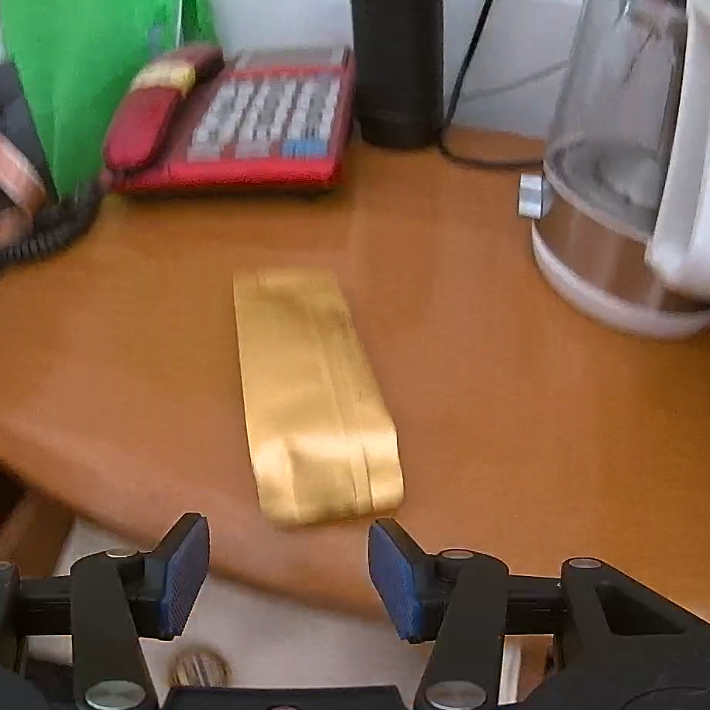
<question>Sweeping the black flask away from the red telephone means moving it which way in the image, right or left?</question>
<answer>Right</answer>
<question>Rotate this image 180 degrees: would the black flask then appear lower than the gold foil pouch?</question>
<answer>Yes</answer>
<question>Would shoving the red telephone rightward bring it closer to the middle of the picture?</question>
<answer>Yes</answer>
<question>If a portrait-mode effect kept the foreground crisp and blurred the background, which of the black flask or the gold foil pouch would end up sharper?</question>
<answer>The gold foil pouch</answer>
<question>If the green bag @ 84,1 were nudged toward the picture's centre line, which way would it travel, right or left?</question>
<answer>Right</answer>
